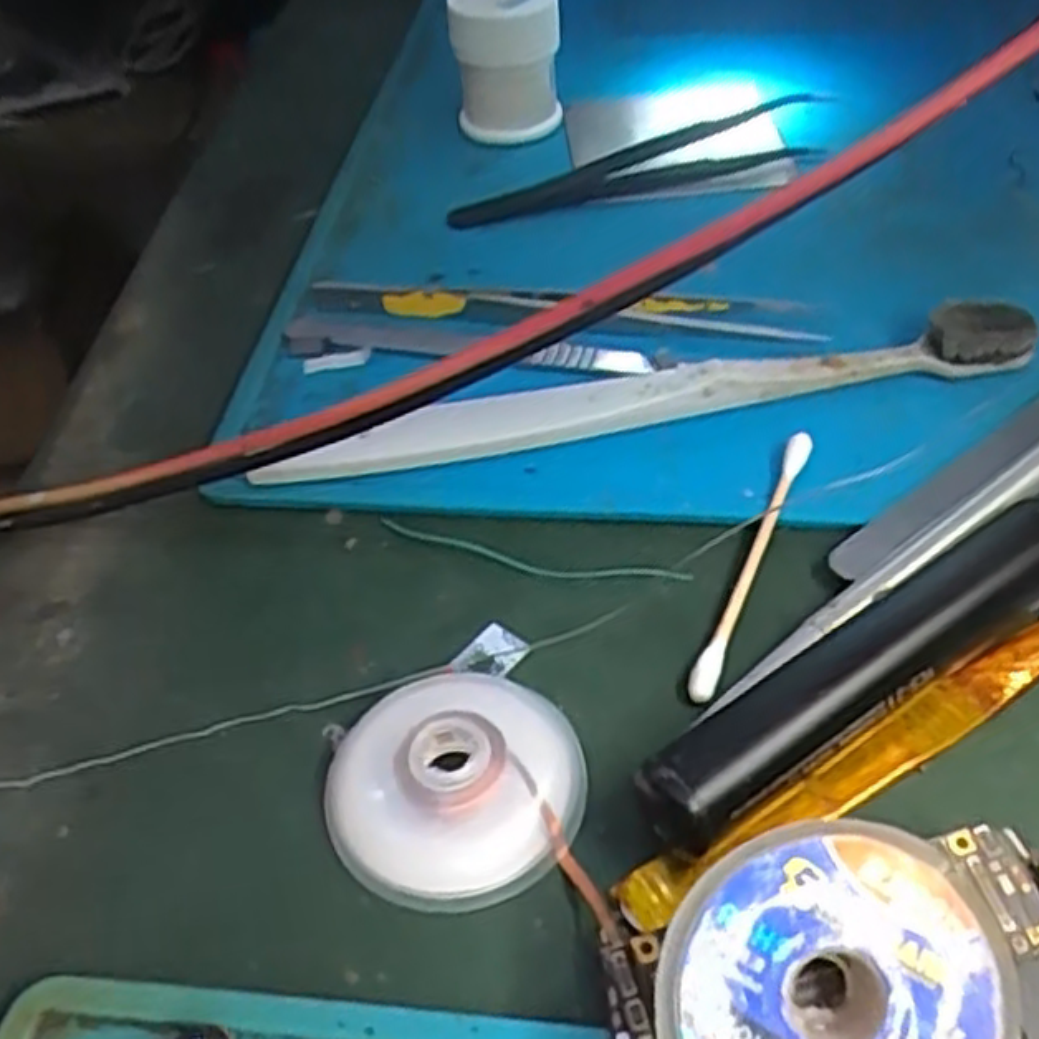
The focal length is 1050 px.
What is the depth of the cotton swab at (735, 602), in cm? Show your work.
Endpoints: (802, 431), (694, 704)
Actual size ≈ 5.9 cm
Size in pixels = √((802 − 694)² + (704 − 431)²) = 294 px
Depth = focal length × actual size ÷ size in pixels = 1050 × 5.9 ÷ 294 = 21.1 cm
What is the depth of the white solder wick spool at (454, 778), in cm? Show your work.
Endpoints: (323, 792), (587, 792)
Actual size ≈ 4.6 cm
Size in pixels = 587 − 323 = 264 px
Depth = focal length × actual size ÷ size in pixels = 1050 × 4.6 ÷ 264 = 18.3 cm
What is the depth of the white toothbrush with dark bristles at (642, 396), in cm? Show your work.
Endpoints: (251, 472), (1038, 341)
Actual size ≈ 18.3 cm
Size in pixels = √((1038 − 251)² + (472 − 341)²) = 798 px
Depth = focal length × actual size ÷ size in pixels = 1050 × 18.3 ÷ 798 = 24.1 cm
